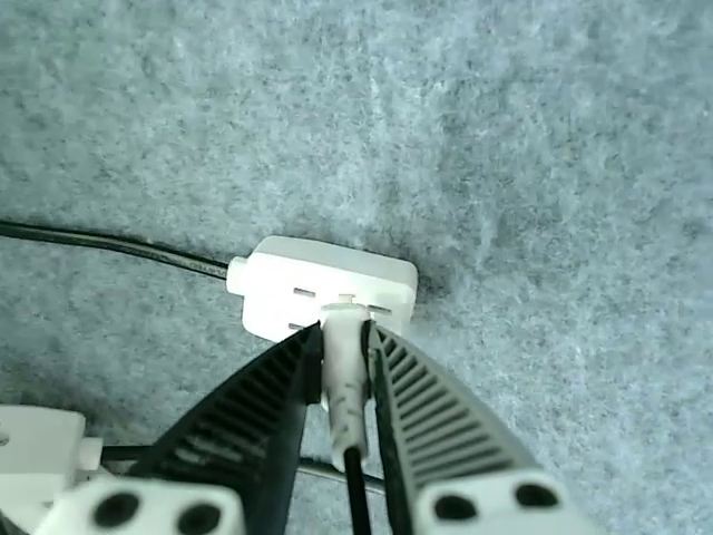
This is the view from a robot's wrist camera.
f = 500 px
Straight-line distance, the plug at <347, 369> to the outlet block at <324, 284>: 1.3 in.
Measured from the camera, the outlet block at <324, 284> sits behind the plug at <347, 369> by 1.0 in.
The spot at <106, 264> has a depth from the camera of 7.2 in.
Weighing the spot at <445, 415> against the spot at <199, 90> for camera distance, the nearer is the spot at <445, 415>.
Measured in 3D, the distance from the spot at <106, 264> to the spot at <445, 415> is 5.6 in.
